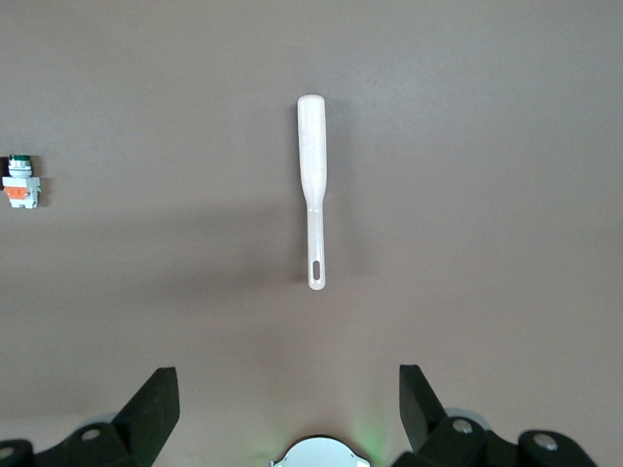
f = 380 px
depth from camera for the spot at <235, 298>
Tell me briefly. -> Approximately 648mm.
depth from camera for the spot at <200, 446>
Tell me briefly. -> Approximately 727mm.
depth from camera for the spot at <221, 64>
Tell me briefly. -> Approximately 556mm.
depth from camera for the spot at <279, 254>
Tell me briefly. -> Approximately 626mm.
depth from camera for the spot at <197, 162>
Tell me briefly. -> Approximately 593mm.
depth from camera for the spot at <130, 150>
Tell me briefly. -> Approximately 592mm.
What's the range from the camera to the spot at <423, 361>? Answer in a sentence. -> It's roughly 666mm from the lens.
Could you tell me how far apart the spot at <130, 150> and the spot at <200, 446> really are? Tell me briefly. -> 565mm
